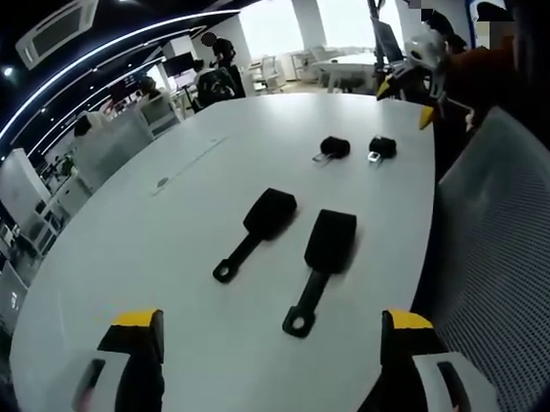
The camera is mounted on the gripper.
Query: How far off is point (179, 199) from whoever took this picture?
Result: Roughly 43 cm.
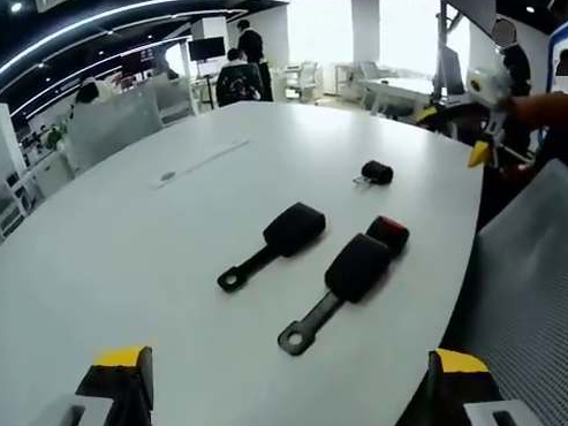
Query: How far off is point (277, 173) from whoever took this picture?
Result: Roughly 48 cm.
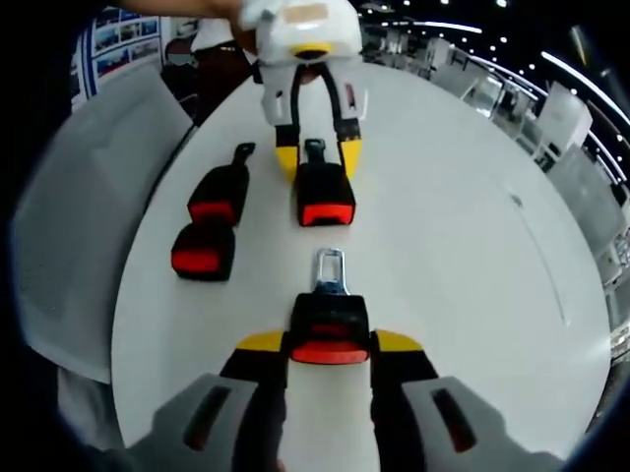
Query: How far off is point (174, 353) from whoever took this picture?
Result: Roughly 11 cm.
